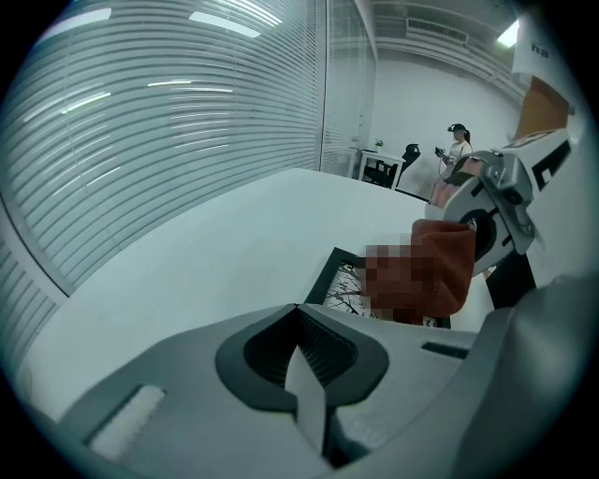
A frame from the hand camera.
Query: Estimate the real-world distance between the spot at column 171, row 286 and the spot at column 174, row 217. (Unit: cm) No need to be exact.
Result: 20 centimeters.
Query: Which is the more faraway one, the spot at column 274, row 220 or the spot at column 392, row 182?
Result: The spot at column 392, row 182.
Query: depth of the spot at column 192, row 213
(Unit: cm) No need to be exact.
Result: 27 centimeters.
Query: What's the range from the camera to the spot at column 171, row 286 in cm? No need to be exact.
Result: 14 centimeters.
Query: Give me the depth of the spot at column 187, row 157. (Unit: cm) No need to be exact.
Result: 24 centimeters.
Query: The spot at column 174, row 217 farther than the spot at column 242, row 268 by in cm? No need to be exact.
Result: 8 centimeters.
